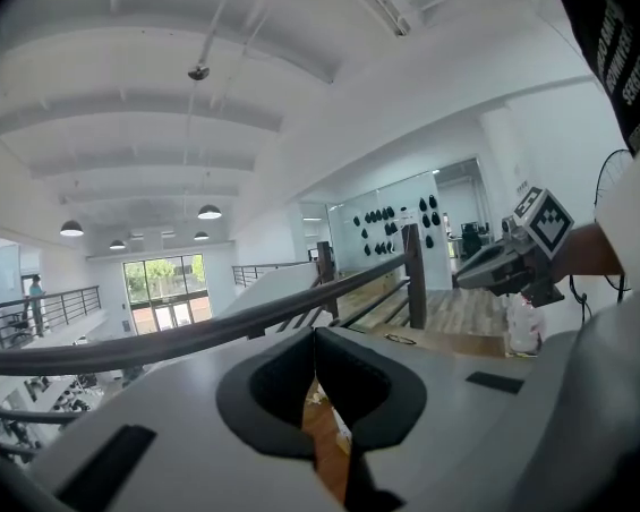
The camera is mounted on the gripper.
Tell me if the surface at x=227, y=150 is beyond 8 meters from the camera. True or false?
false
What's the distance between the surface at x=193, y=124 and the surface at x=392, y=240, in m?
4.65 meters
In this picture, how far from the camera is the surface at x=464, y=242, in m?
4.71 meters
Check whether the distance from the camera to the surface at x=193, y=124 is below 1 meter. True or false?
false
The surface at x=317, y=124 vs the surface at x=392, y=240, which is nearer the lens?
the surface at x=317, y=124
